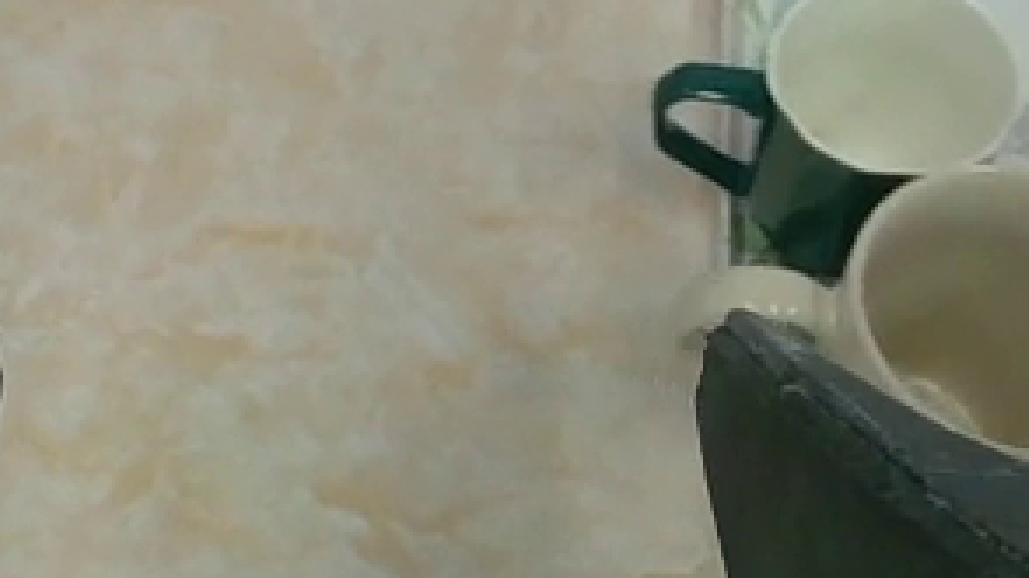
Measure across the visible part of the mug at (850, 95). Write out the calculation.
Real span ~ 11.2 cm
Edge pixels: (726, 192), (972, 1)
Span in pixels = sqrt((972 - 726)**2 + (192 - 1)**2) = 311 px
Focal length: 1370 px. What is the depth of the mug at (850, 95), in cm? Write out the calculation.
Depth = focal length * real span / span in pixels = 1370 * 11.2 / 311 = 49.3 cm
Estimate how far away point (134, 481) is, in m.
0.52
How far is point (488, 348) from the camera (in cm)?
54.2
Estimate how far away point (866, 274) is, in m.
0.40
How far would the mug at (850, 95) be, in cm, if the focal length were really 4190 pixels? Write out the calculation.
Depth = focal length * real span / span in pixels = 4190 * 11.2 / 311 = 150.9 cm
